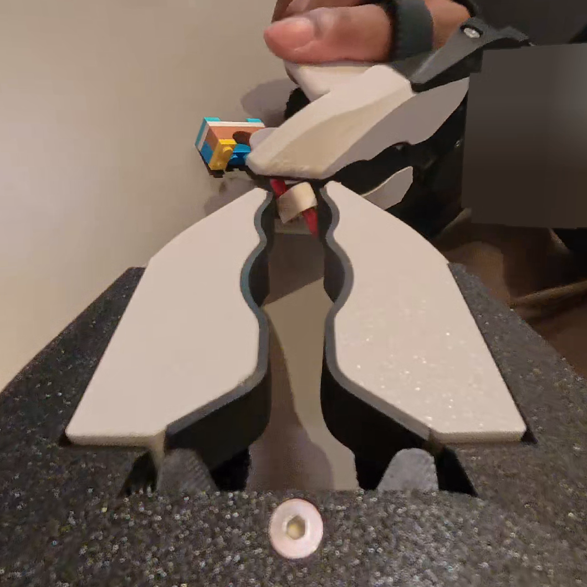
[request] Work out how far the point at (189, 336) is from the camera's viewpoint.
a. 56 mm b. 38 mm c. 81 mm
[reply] c. 81 mm
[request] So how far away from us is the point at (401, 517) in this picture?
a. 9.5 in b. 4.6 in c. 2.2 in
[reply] c. 2.2 in
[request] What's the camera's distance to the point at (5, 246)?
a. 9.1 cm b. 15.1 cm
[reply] b. 15.1 cm
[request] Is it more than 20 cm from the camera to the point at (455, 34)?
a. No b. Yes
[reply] a. No
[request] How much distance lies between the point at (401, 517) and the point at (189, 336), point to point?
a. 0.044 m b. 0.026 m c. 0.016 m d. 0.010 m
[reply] a. 0.044 m
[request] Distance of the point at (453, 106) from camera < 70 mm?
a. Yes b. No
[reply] b. No
